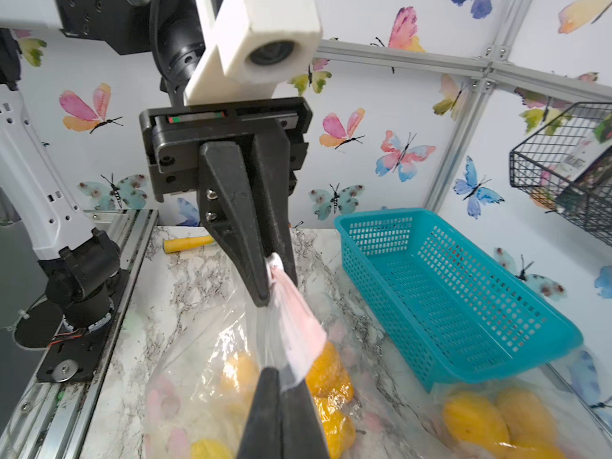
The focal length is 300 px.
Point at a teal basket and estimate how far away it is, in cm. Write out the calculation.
Position in the image: (473, 329)
Opposite edges: (400, 209), (512, 375)
Size in pixels = sqrt((512 - 400)**2 + (375 - 209)**2) = 200 px
Physical size ~ 35.5 cm
Depth = focal length * physical size / size in pixels = 300 * 35.5 / 200 = 53.2 cm
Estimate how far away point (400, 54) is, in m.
0.619
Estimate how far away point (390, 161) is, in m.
0.770
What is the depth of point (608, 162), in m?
0.354
